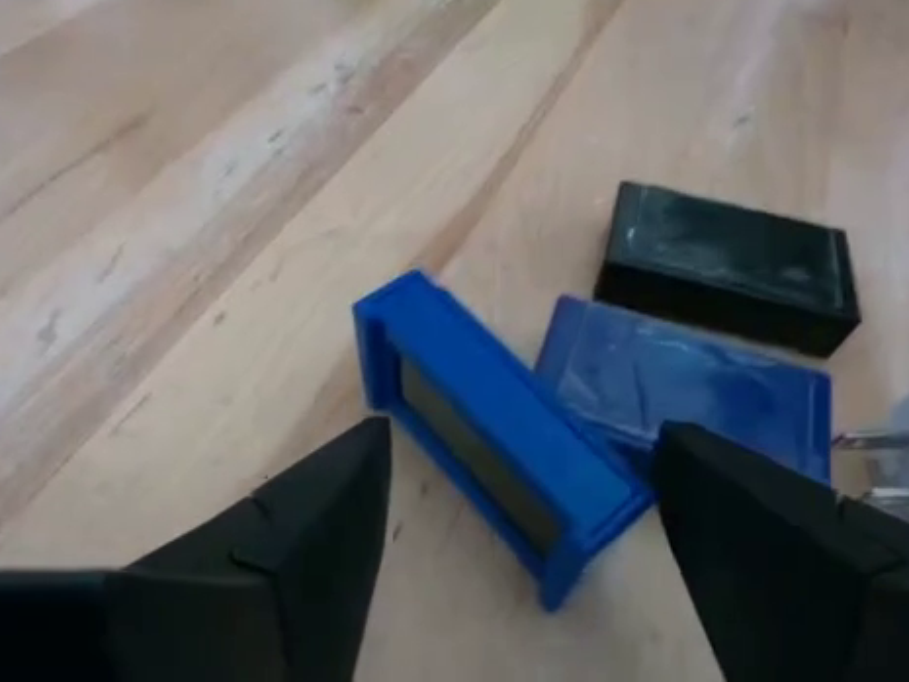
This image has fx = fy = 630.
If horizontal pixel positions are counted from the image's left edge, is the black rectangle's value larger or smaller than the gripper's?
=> larger
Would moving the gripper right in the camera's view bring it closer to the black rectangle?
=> yes
